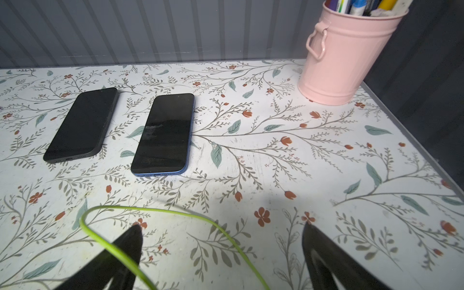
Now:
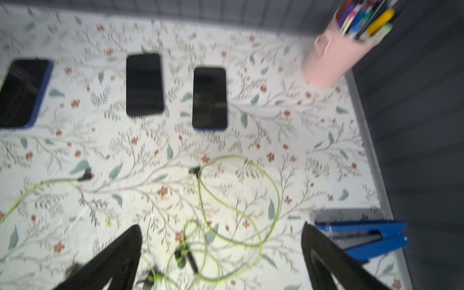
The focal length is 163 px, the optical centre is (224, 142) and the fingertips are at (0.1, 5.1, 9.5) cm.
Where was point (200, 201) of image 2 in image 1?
out of view
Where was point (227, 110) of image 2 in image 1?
[189, 143]
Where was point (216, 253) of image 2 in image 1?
out of view
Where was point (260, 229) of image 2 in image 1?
out of view
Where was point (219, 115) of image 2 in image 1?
[175, 151]
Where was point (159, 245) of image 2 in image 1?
out of view
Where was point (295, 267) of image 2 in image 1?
out of view
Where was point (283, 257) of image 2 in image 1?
out of view
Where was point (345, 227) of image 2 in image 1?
out of view
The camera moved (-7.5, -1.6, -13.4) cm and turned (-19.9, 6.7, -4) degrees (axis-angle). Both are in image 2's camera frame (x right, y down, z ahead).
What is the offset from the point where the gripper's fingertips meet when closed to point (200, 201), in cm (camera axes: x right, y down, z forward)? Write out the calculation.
Same point in image 1: out of view, so can't triangulate
Estimated depth ≈ 28.1 cm
Right of the camera ≈ -4.1 cm
Down from the camera ≈ 9.5 cm
Offset = (right, down, depth) - fingertips = (-4.1, 9.5, 28.1) - (0.1, 5.1, 9.5) = (-4.2, 4.4, 18.6) cm
Between the fingers? no
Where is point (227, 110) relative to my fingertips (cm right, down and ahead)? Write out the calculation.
Same point in image 1: (189, 143)
Lens distortion: small
Corrected for the turn = (189, 143) rotated by (19.9, -6.7, 4) degrees = (167, 80)
Shift in x = 167 - 227 = -60 px
Pixels from centre = 167 - 224 = -57 px
Depth = (focal length · move right - pixels from centre · move ahead) / shift = (163 · (-7.5) - (-57) · (-13.4)) / (-60) = (-1222.5 - 763.8) / (-60) = -1986.3 / (-60) = 33.1 cm
Right of the camera ≈ 0.5 cm
Down from the camera ≈ -6.1 cm
Offset = (right, down, depth) - fingertips = (0.5, -6.1, 33.1) - (0.1, 5.1, 9.5) = (0.4, -11.2, 23.6) cm
Between the fingers? no
